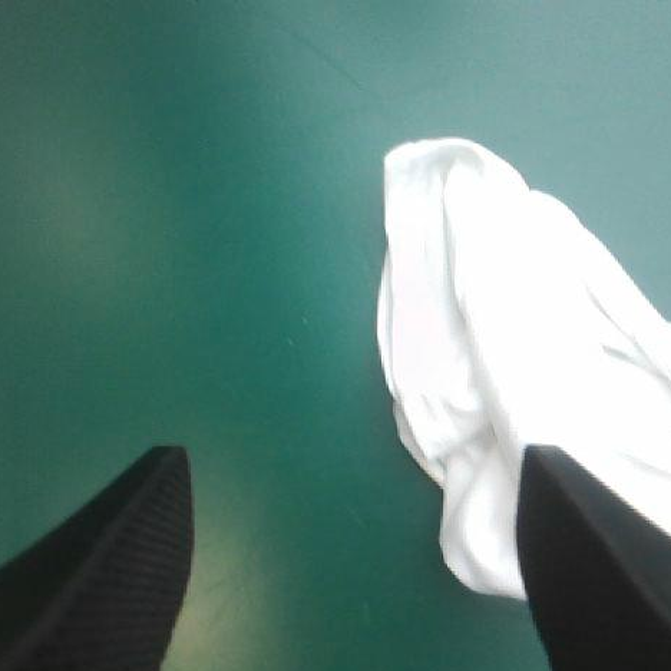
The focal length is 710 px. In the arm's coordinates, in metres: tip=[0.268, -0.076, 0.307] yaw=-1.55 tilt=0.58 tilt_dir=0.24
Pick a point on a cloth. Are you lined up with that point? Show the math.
Cloth: pixel (519, 337)
Where the gripper would land: (424, 469)
Error right in the image ≈ 0.048 m
Error up in the image ≈ 0.060 m
Image right, in the arm's axes = (cos(yaw), sin(yaw)) = (cos(-1.55), sin(-1.55)) = (0.021, -1.000)
Image up, in the arm's axes = (-sin(yaw), cos(yaw)) = (1.000, 0.021)
Move = error right × image right + error up × image up = 0.048 × (0.021, -1.000) + 0.060 × (1.000, 0.021) = (0.061, -0.047) m
Target = tip + move = (0.268, -0.076) + (0.061, -0.047) = (0.329, -0.123) m
Length of the move = √(0.061² + (-0.047)²) = 0.077 m
Lined up (within 0.02 m)? 0.077 ≥ 0.02, so no
